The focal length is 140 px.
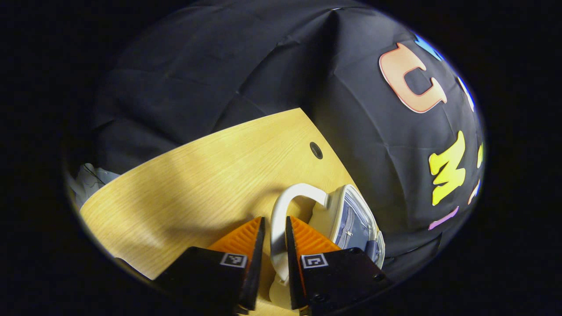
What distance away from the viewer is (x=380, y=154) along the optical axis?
39.1 centimetres

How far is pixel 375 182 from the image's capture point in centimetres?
44.5

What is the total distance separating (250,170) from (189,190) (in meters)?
0.079

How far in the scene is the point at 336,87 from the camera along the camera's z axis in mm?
350

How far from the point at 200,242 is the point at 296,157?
0.212 m

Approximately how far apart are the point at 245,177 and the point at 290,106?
37.7 centimetres

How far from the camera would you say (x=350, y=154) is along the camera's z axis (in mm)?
443

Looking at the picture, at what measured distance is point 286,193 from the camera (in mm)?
131

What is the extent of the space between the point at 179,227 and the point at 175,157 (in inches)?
2.79

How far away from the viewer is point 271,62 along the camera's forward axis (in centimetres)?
34.3

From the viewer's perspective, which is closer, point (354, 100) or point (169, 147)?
point (354, 100)

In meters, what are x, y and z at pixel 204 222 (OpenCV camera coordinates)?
(-0.065, 0.061, 0.096)

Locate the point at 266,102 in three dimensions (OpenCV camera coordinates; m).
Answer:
(-0.048, -0.227, 0.453)

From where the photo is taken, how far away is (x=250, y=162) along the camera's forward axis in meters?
0.169

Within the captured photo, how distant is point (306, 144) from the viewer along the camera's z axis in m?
0.315

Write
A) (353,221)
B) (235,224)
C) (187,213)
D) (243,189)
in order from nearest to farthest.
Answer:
(187,213)
(235,224)
(243,189)
(353,221)

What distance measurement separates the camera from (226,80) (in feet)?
1.136

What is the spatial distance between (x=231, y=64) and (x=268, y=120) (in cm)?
27.2

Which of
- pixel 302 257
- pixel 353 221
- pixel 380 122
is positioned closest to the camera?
pixel 302 257

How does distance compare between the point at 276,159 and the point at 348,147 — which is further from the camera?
the point at 348,147

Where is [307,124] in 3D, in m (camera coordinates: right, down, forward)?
(0.079, -0.116, 0.392)

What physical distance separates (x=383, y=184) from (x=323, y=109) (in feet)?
1.304

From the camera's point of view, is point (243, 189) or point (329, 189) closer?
point (243, 189)
